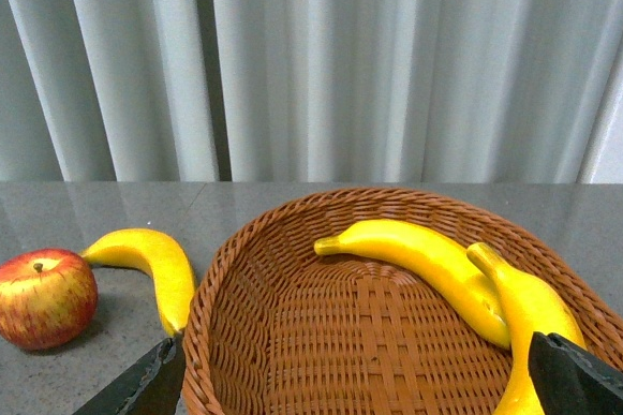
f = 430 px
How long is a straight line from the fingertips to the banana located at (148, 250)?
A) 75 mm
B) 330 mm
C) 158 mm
B
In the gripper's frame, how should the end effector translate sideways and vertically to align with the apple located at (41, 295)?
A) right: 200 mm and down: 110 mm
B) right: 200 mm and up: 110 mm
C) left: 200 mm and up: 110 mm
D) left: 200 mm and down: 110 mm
D
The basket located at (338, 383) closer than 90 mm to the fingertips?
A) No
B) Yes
A
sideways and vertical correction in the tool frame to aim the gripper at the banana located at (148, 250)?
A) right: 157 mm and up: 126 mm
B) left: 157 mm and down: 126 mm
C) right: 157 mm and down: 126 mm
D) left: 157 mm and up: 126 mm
B
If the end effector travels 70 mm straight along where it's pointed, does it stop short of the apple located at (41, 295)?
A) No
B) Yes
B
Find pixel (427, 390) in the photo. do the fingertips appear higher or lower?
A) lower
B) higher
B
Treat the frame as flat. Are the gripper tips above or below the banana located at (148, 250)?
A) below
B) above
A
